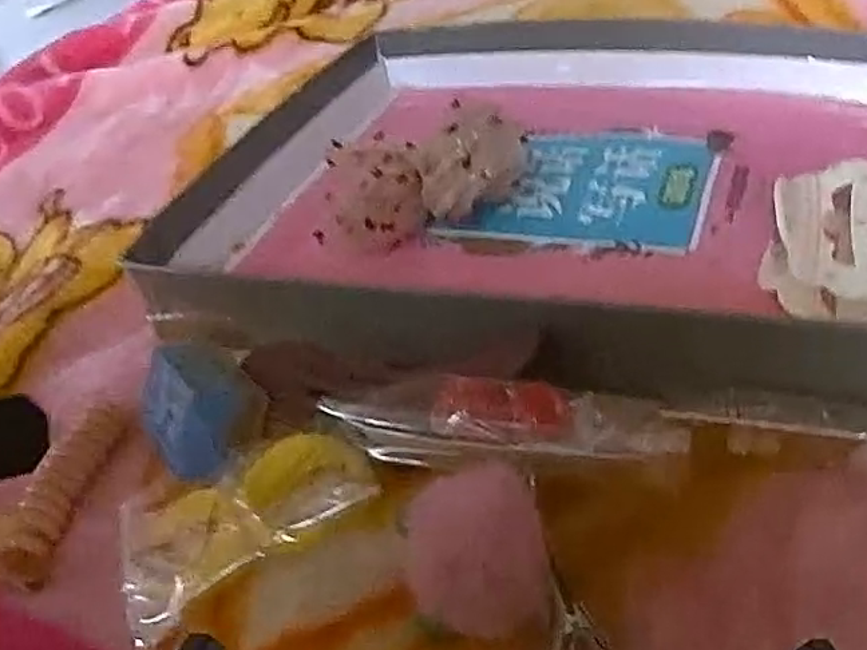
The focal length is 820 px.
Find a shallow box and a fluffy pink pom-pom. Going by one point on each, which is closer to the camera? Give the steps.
Shallow box: pixel (236, 249), depth: about 34.8 cm
Fluffy pink pom-pom: pixel (474, 532), depth: about 18.2 cm
Compare the depths: 18.2 < 34.8
Closer: fluffy pink pom-pom
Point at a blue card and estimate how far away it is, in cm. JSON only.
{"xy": [593, 189], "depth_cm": 32.5}
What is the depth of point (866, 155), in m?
0.319
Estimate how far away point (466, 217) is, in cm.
32.5
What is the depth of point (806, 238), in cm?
24.2
